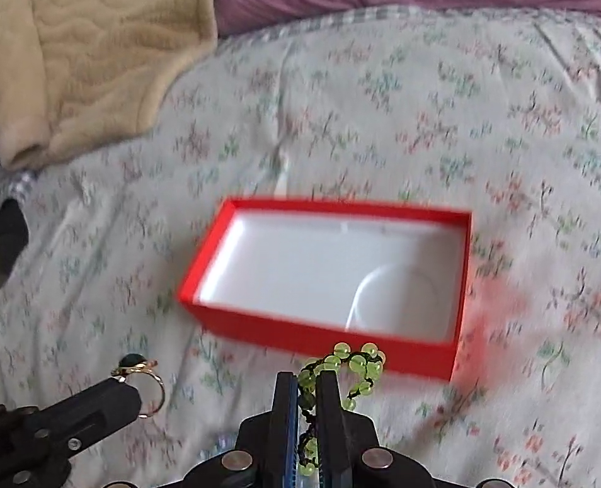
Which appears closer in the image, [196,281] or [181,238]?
[196,281]

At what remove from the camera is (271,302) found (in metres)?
0.256

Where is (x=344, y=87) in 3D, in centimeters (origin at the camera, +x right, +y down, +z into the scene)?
(4.6, -17.0, 39.5)

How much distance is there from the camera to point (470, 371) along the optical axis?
0.713ft

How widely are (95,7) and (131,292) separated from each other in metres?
0.686

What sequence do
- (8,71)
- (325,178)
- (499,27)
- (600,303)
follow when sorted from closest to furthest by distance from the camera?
(600,303), (325,178), (499,27), (8,71)

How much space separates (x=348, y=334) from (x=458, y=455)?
0.098 metres

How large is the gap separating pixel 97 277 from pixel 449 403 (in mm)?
365

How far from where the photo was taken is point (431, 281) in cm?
22.6

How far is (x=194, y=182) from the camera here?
16.34 inches

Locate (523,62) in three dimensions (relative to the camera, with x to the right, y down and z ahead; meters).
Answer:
(0.238, -0.205, 0.338)

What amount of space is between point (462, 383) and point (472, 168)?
0.610 ft

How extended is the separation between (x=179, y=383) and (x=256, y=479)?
8.74 inches

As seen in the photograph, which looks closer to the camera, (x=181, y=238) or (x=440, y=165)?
(x=440, y=165)

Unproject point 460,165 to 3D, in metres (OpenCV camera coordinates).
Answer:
(0.138, -0.071, 0.315)

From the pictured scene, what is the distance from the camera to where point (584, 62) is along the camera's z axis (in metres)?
0.313

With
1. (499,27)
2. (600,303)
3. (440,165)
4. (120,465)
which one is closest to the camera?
(600,303)

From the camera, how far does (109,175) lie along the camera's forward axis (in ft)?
1.679

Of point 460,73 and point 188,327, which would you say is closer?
point 188,327

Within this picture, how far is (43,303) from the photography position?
41.4 cm

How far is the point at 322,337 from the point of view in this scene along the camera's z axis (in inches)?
8.62

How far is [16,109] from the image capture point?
56.9cm

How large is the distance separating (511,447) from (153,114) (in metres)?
0.547
